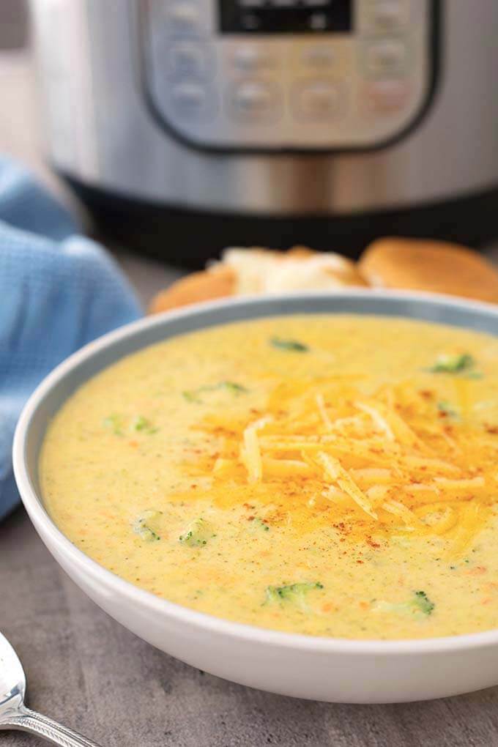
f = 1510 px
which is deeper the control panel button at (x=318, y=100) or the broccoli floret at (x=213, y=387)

the control panel button

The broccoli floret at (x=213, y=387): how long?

23 mm

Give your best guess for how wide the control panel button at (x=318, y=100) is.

22 mm

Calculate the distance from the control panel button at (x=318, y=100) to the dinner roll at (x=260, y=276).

85 mm

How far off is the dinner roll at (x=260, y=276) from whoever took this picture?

673 mm

